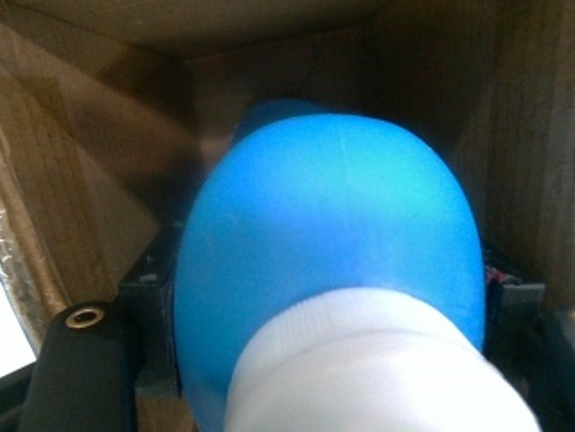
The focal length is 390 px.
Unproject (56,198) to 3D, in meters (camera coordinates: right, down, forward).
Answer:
(-0.045, -0.003, 0.074)

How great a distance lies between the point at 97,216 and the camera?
9.0 centimetres

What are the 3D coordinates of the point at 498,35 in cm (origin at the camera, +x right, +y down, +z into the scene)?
(4.2, -3.6, 8.0)

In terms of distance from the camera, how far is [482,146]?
0.09 m

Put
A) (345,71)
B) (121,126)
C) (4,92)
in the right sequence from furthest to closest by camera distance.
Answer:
(345,71), (121,126), (4,92)

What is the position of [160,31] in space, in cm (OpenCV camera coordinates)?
(-3.9, -5.7, 11.9)

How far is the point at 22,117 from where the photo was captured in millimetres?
68

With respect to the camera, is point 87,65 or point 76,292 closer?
point 76,292

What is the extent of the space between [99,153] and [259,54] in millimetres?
129

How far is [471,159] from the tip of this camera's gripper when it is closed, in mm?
48

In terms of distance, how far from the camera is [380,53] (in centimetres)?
16.2

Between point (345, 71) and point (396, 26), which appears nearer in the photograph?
point (396, 26)

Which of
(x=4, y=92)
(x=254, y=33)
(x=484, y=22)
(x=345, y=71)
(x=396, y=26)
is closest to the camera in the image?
(x=4, y=92)

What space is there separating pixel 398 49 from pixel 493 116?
6.7 cm

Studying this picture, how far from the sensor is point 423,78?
0.399ft

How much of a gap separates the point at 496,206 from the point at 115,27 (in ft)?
0.33

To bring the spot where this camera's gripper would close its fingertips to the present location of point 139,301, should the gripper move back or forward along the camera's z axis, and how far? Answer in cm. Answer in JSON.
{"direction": "back", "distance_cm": 4.5}

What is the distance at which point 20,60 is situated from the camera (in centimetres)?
6.9

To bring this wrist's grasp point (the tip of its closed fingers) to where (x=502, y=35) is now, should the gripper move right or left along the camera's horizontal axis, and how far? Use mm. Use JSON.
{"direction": "right", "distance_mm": 37}

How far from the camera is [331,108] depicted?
0.21 metres

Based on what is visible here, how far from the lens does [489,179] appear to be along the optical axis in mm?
87

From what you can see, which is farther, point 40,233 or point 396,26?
point 396,26

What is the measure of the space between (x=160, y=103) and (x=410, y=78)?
9.3cm

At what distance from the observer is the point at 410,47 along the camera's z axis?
0.13m

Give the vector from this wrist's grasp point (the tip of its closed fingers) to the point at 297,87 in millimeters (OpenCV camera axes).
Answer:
(0, -75, 91)

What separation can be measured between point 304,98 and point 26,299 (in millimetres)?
169

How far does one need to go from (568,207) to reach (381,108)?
0.11 m
